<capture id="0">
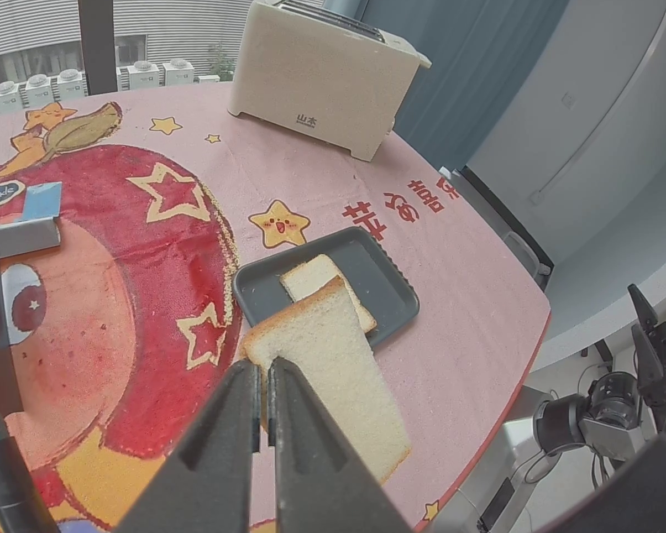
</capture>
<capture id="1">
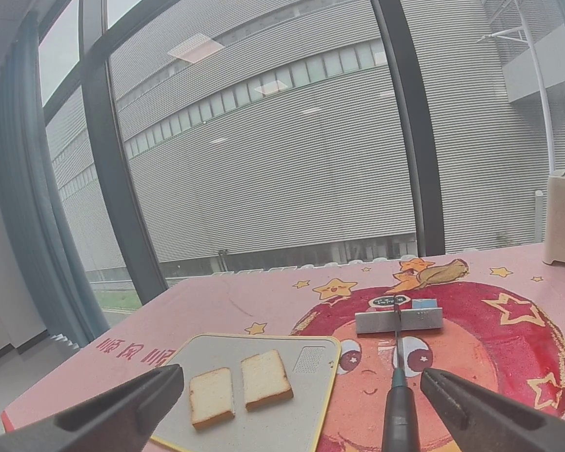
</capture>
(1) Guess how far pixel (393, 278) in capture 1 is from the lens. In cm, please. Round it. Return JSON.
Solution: {"estimate_cm": 45}
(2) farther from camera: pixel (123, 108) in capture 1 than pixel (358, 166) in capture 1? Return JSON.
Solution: {"estimate": true}
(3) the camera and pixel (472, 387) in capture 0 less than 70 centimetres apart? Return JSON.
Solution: {"estimate": true}
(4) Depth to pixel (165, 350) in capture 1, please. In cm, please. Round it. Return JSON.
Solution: {"estimate_cm": 38}
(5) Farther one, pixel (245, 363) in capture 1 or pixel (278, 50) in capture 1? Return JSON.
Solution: {"estimate": "pixel (278, 50) in capture 1"}
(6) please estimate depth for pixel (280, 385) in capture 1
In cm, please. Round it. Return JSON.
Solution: {"estimate_cm": 24}
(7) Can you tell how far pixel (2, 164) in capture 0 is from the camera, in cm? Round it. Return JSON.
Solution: {"estimate_cm": 16}
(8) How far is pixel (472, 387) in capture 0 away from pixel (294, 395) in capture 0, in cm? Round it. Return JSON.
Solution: {"estimate_cm": 27}
